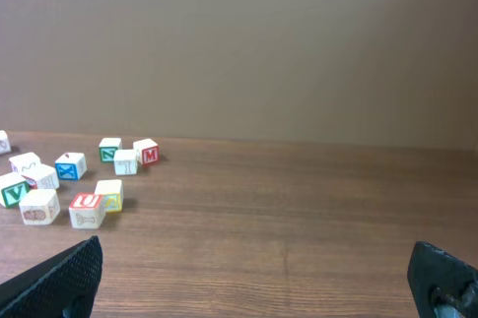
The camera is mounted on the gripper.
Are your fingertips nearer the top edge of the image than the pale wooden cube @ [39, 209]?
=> No.
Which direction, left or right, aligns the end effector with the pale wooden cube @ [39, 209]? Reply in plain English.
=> Hmm, left.
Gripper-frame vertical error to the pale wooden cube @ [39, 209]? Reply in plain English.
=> The gripper should go 156 millimeters down.
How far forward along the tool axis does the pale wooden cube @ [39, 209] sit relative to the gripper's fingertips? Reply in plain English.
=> Still 229 millimeters.
